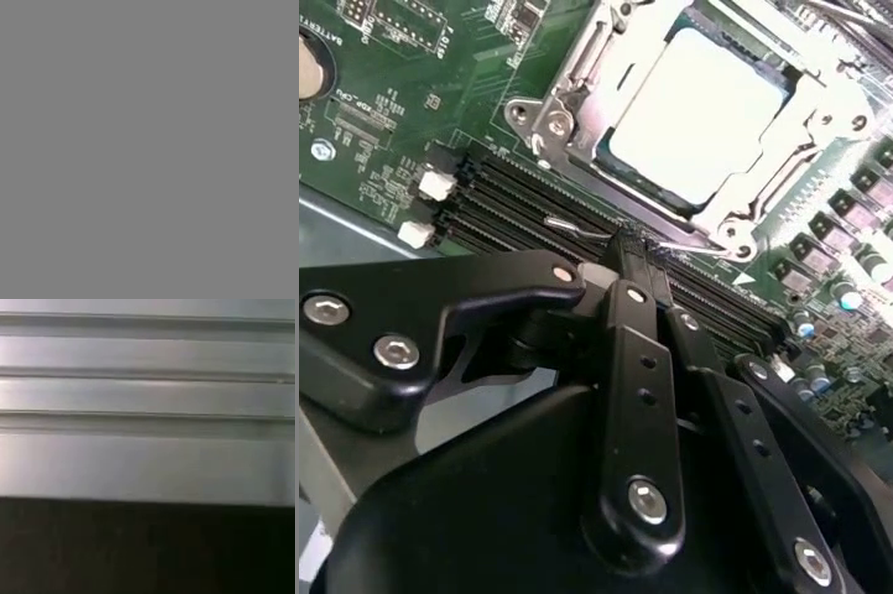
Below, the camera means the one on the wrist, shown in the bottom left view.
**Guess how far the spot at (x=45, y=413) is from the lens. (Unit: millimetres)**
Around 226 mm

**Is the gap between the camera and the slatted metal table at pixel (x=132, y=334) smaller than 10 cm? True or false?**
False

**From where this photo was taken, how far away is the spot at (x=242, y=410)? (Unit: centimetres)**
Around 22 cm

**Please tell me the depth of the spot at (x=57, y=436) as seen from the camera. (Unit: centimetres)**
Around 23 cm

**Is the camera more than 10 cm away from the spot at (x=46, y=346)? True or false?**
True

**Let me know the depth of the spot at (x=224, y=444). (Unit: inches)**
Around 9 in

